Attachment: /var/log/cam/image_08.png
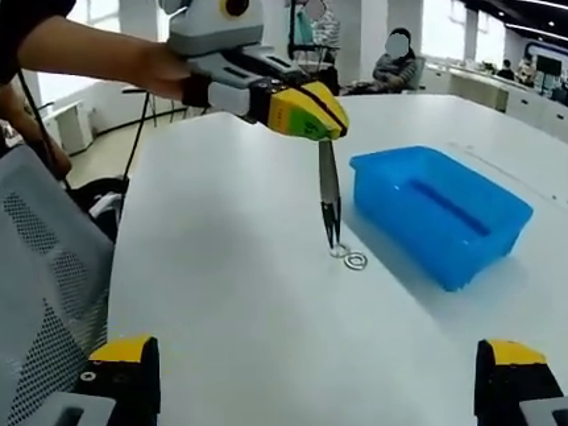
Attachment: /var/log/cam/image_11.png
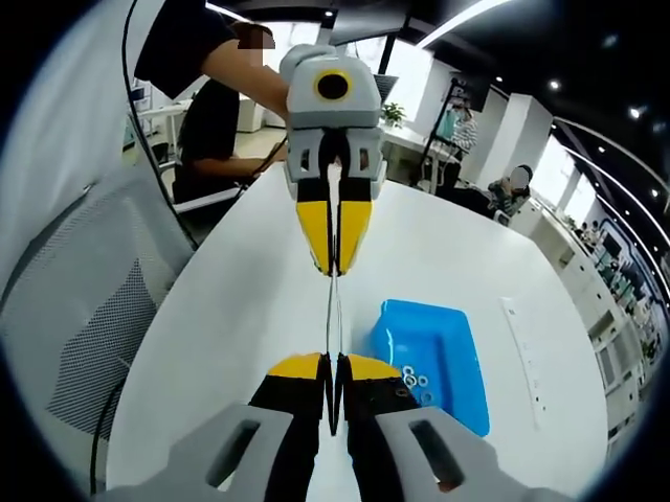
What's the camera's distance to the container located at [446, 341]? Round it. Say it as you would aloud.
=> twenty-six centimetres
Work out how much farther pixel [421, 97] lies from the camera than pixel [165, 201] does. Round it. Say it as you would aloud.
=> two hundred ninety centimetres
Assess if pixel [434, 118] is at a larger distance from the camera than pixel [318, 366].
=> yes
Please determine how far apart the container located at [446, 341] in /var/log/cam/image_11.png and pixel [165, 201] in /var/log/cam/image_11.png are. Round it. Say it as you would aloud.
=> forty-three centimetres
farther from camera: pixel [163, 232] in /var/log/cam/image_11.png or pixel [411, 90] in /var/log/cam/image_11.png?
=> pixel [411, 90] in /var/log/cam/image_11.png
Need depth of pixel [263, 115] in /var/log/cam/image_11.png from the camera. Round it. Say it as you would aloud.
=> three hundred fifty-seven centimetres
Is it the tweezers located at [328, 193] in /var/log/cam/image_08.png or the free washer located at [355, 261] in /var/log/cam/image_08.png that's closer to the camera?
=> the tweezers
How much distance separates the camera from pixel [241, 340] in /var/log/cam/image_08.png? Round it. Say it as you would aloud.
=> seventeen centimetres
